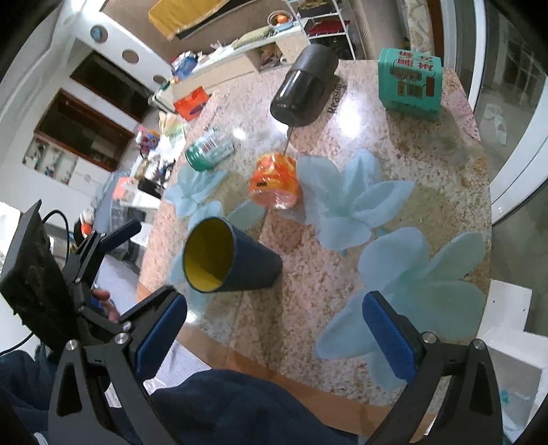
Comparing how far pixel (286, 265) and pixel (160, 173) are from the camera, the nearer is pixel (286, 265).
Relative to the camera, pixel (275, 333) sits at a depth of 10 inches.
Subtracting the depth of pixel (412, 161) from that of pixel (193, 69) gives 55 inches.
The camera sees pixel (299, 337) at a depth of 10 inches.
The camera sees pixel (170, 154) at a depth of 41 inches.
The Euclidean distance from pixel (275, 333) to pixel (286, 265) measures 4 inches.
